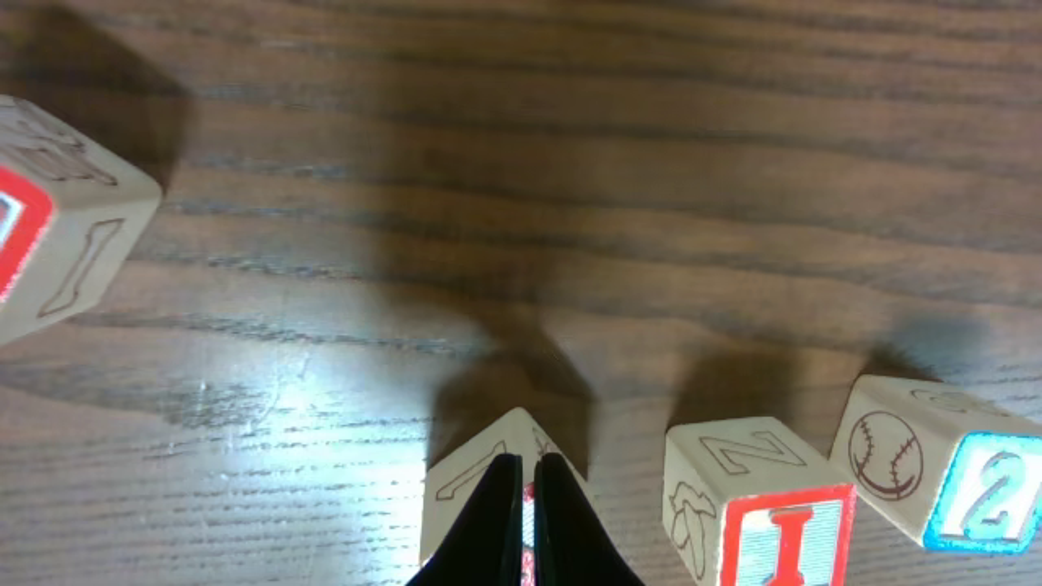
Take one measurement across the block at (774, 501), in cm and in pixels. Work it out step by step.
True size ≈ 4.1 cm
Edges: (663, 501), (853, 501)
Apparent size = 853 - 663 = 190 px
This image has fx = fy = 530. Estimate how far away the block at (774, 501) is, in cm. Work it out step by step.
Depth = focal length * true size / apparent size = 530 * 4.1 / 190 = 11.4 cm
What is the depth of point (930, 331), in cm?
13.8
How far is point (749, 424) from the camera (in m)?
0.133
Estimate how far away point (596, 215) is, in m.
0.118
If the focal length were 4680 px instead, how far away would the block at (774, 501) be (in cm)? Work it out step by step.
Depth = focal length * true size / apparent size = 4680 * 4.1 / 190 = 101.0 cm
